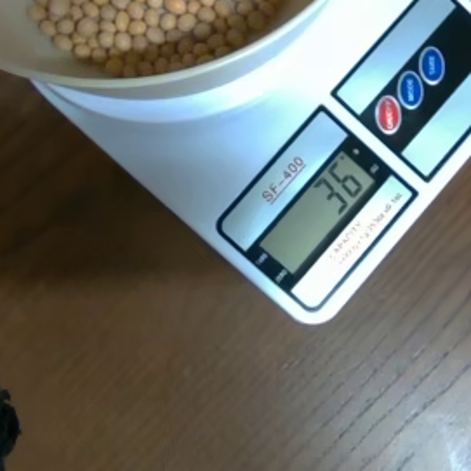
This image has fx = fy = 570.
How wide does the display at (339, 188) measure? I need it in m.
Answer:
0.020 m
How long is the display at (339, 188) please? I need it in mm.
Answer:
53 mm
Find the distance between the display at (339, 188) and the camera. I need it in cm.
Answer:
23.8 cm
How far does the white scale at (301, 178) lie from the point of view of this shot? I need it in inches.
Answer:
9.3 in
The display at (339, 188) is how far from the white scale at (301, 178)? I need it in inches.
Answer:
0.7 in
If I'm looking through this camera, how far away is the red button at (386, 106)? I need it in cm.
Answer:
24.2 cm
